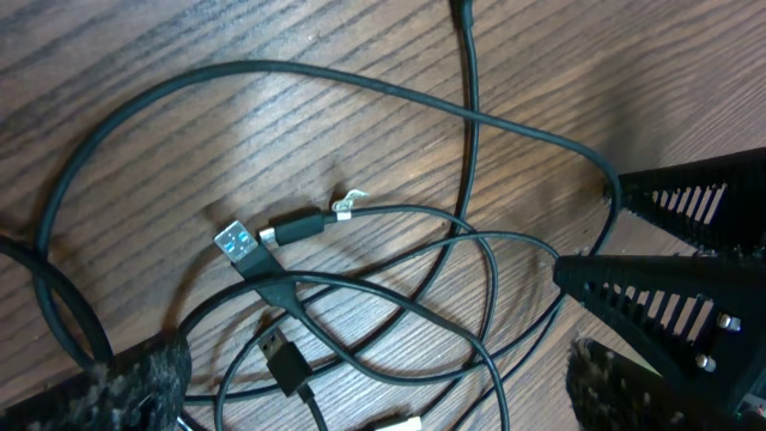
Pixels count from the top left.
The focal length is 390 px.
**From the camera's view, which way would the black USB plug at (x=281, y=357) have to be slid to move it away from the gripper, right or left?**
left

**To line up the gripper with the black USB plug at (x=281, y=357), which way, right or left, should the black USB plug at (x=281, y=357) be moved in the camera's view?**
right

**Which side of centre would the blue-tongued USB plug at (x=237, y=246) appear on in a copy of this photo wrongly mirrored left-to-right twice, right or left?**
left

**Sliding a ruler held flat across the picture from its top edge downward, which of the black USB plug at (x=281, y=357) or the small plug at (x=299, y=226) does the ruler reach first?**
the small plug

